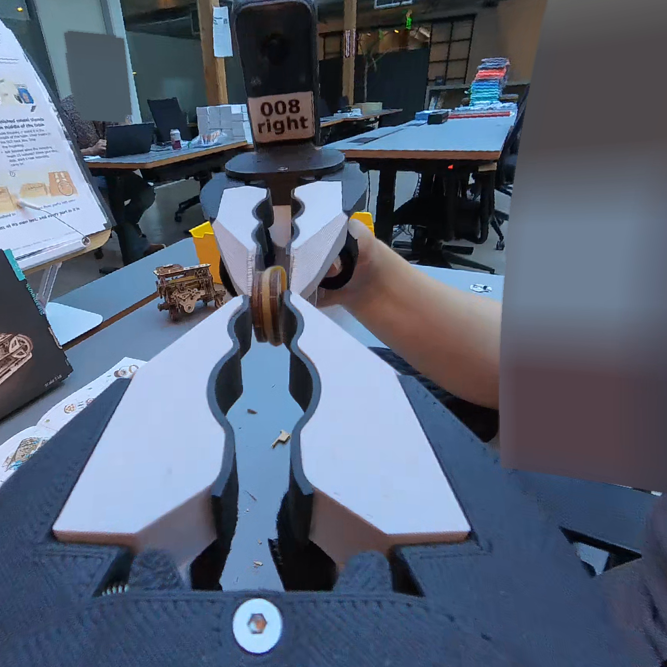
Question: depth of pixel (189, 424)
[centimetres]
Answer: 8.0

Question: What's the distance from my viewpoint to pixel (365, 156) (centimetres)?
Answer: 180.8

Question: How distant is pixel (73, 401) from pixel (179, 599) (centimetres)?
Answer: 49.9

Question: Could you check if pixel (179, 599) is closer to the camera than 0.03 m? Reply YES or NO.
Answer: NO

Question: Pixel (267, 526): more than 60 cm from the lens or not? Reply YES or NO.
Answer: NO

